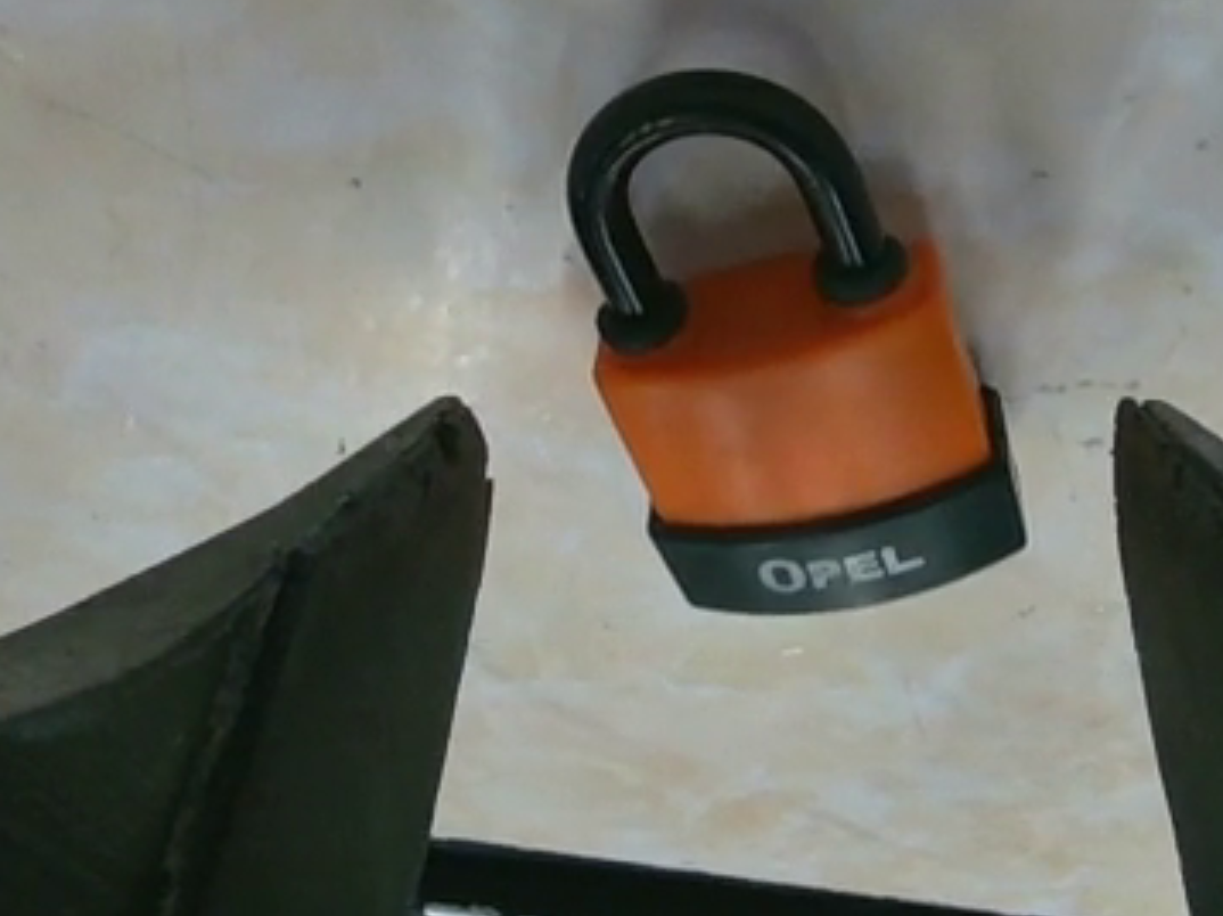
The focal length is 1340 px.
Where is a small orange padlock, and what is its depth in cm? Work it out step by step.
Location: (811, 422)
Edge pixels: (607, 401), (943, 278)
Size in the image = sqrt((943 - 607)^2 + (401 - 278)^2) = 358 px
Real size ≈ 4.1 cm
Depth = focal length * real size / size in the image = 1340 * 4.1 / 358 = 15.3 cm
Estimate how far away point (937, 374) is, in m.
0.151
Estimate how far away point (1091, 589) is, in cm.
21.0
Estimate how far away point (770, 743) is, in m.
0.241
